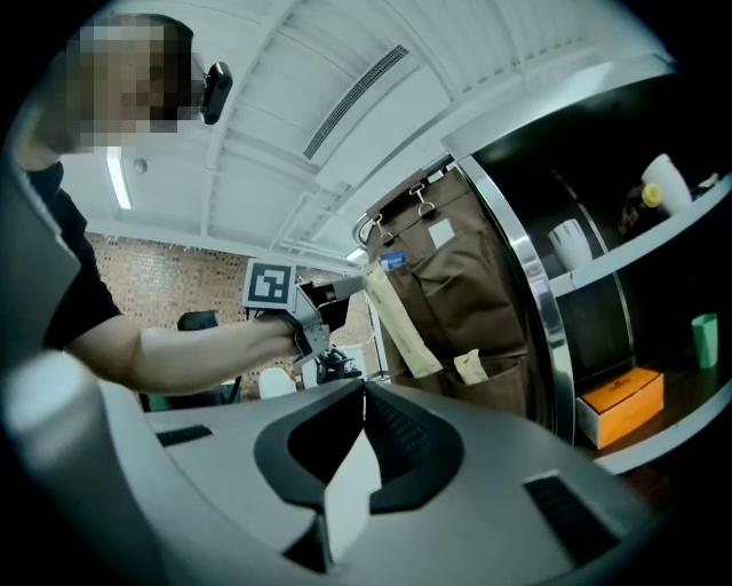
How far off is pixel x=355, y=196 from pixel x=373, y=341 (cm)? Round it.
268
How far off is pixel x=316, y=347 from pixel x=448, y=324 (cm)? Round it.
20
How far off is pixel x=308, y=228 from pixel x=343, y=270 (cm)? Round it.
121
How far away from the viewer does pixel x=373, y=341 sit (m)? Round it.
3.47
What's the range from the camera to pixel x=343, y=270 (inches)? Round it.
143
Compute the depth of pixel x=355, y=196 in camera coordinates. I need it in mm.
2214
